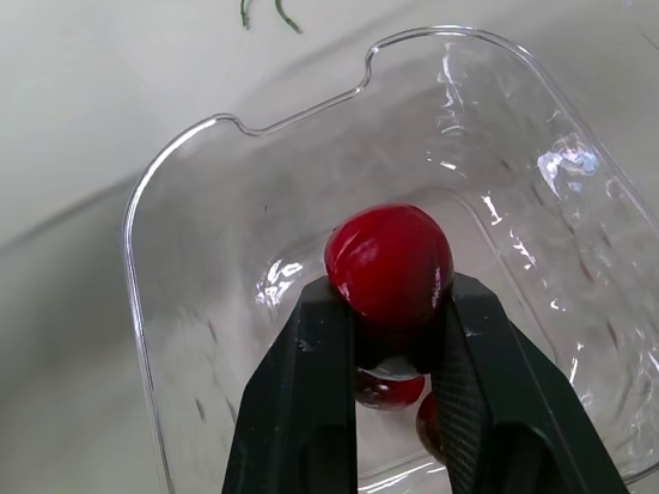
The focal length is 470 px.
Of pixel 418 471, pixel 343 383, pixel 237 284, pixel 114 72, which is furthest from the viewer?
pixel 114 72

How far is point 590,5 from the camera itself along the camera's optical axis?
23.4 centimetres

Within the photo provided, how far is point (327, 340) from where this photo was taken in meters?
0.07

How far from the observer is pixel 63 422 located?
0.21 m

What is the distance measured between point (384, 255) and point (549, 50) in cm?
20.6

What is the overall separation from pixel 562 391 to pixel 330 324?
3.4 centimetres

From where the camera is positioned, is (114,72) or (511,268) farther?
(114,72)

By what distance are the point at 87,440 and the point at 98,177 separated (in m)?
0.13

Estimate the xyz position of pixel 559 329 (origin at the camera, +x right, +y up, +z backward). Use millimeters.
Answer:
(88, -32, -177)

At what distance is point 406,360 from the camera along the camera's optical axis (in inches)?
3.17

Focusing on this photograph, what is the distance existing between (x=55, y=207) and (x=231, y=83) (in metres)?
0.12

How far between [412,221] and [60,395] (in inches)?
8.04

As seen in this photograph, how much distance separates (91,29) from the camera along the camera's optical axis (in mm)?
309

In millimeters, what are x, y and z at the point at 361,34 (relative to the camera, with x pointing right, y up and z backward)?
(18, 117, -258)

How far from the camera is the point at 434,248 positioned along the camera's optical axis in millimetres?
79

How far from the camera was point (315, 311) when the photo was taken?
0.250 feet

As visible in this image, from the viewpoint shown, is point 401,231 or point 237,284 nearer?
point 401,231

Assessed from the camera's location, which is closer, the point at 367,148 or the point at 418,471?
the point at 418,471

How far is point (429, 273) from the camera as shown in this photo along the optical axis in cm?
7.7

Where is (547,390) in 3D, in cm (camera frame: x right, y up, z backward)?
(2.9, -1.9, -6.2)

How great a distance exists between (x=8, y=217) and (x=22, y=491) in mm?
141

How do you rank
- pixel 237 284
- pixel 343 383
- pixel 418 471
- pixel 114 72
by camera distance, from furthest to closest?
pixel 114 72 > pixel 237 284 > pixel 418 471 > pixel 343 383

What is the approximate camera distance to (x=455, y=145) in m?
0.22
